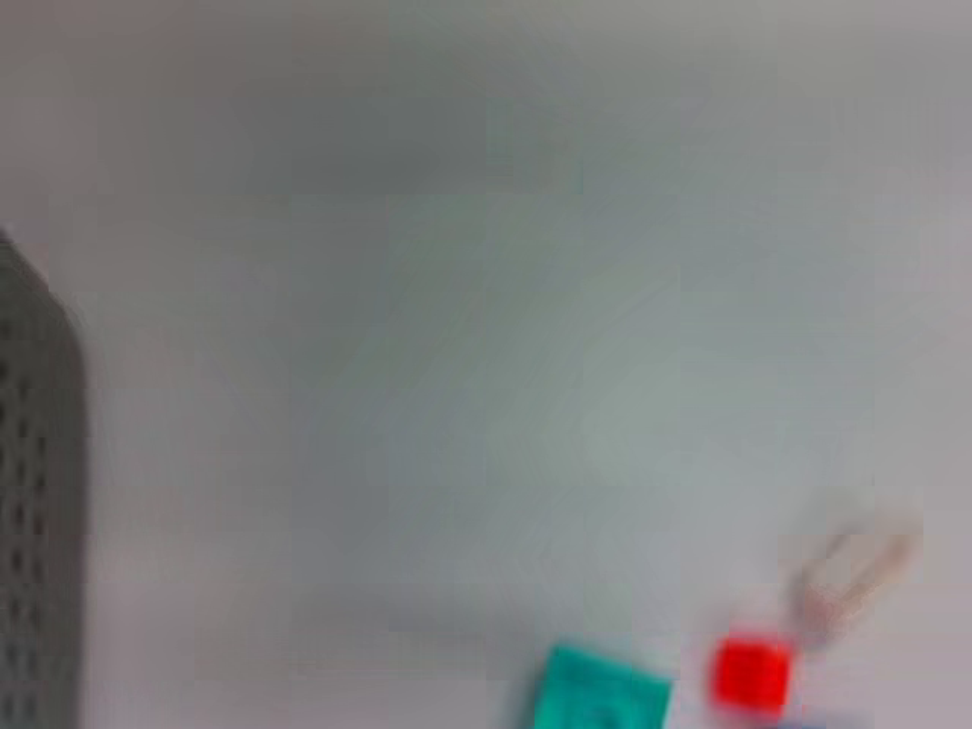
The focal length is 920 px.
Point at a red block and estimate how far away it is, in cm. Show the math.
Location: (751, 672)
Edge pixels: (714, 667), (788, 680)
Size in pixels = sqrt((788 - 714)**2 + (680 - 667)**2) = 75 px
Real size ~ 1.8 cm
Depth = focal length * real size / size in pixels = 920 * 1.8 / 75 = 22.1 cm
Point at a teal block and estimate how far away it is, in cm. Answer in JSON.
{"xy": [588, 691], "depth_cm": 23.0}
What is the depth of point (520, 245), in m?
0.27
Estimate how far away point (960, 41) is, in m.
0.29
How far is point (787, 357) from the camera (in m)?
0.26
